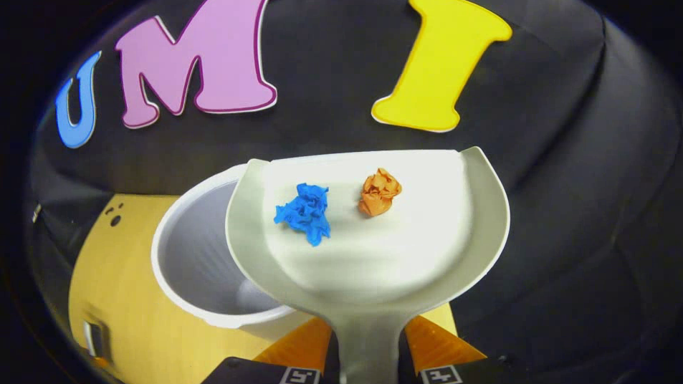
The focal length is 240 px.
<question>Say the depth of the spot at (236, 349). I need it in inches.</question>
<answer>~9.6 inches</answer>
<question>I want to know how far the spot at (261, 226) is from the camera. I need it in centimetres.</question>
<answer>~16.7 centimetres</answer>
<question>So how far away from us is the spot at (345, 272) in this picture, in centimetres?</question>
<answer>~13.8 centimetres</answer>
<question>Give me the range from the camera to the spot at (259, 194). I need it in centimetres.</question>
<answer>~17.9 centimetres</answer>
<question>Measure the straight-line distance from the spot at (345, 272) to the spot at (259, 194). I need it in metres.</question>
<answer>~0.098 metres</answer>
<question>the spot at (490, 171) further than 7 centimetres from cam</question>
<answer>yep</answer>
